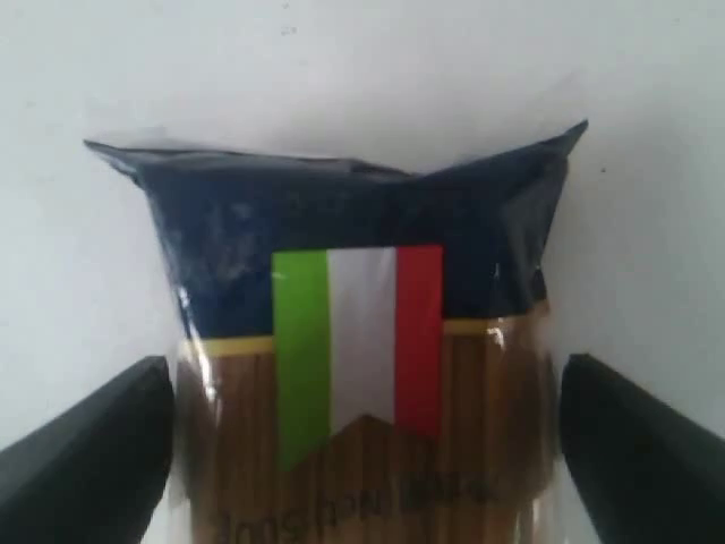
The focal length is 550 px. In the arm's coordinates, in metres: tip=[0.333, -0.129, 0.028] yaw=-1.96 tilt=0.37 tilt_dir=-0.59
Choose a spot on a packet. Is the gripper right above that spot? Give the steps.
Packet: at (363, 341)
Spot straight below the gripper: (370, 394)
Offset right in the image ~ -0.003 m
Offset up in the image ~ 0.015 m
Image right, in the arm's axes = (cos(yaw), sin(yaw)) = (cos(-1.96), sin(-1.96)) = (-0.379, -0.925)
Image up, in the arm's axes = (-sin(yaw), cos(yaw)) = (0.925, -0.379)
Move = offset right * image right + offset up * image up = -0.003 * (-0.379, -0.925) + 0.015 * (0.925, -0.379) = (0.015, -0.003) m
Goal = tip + move = (0.333, -0.129) + (0.015, -0.003) = (0.348, -0.132) m
Length of the move = sqrt(0.015**2 + (-0.003)**2) = 0.015 m
Lined up (within 0.02 m)? 0.015 < 0.02, so yes
